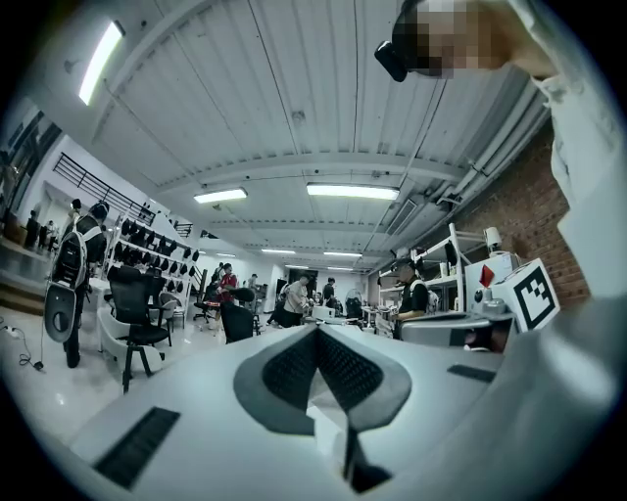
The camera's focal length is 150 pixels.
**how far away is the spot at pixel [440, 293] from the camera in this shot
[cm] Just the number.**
202.2

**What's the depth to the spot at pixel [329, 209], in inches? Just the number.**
117.1

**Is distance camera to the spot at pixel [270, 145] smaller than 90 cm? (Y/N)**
N

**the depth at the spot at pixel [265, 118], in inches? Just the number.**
49.6

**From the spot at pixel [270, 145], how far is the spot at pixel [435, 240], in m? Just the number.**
3.194

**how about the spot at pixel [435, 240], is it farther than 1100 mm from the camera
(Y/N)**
Y

